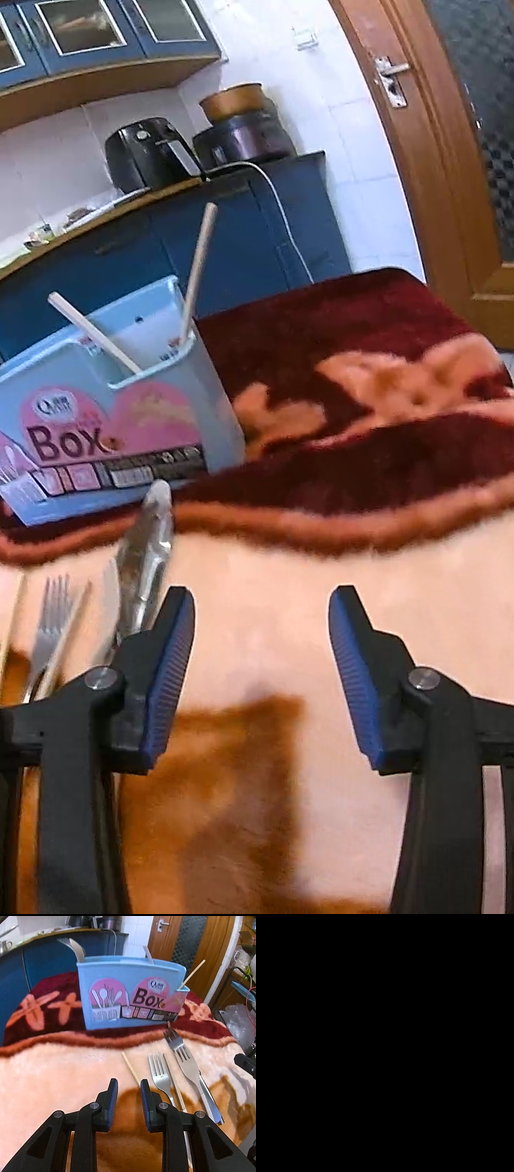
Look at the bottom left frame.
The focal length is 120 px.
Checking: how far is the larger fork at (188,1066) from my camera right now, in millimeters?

162 millimeters from the camera.

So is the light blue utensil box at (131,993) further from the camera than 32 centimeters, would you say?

no

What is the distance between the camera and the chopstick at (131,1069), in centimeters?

It's 15.7 centimeters away.

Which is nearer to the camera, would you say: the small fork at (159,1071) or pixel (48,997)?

The small fork at (159,1071), I think.

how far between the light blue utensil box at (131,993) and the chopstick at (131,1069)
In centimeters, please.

I'd say 10.6 centimeters.

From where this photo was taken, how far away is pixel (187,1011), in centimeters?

About 29.8 centimeters.

